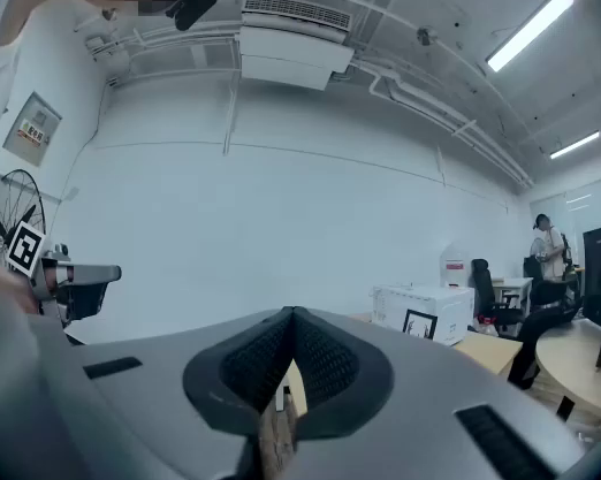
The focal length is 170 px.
Which object lies further away from the lens, point column 284, row 85 or point column 200, row 309?
Point column 284, row 85
Please report the distance between the lens and point column 177, row 309. (Unit: meters)
1.17m
Point column 206, row 132 closer than 2m to the lens?
Yes
is point column 225, row 142 behind point column 381, row 295 depth-wise
Yes
